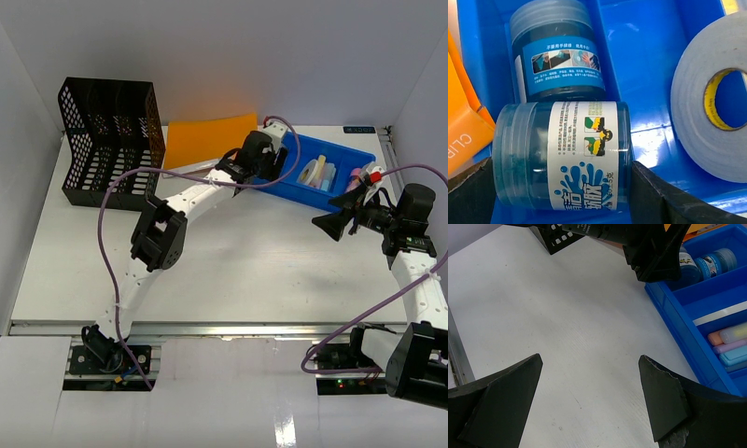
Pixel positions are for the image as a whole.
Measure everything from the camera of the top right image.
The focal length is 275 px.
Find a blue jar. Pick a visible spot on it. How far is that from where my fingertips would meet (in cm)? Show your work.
Where the fingertips would meet: pixel (562, 166), depth ≈ 14.9 cm
Blue jar: pixel (560, 150), depth ≈ 12.8 cm
Forward = object depth − fingertip depth = 12.8 − 14.9 = -2.1 cm
Right of the fingertips ≈ 0.0 cm
Down from the fingertips ≈ -1.0 cm
Total distance = √(forward² + right² + down²) = √((-2.1)² + 0.0² + (-1.0)²) = 2.3 cm
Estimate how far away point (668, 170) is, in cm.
22.6
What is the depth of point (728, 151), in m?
0.183
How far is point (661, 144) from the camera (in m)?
0.229
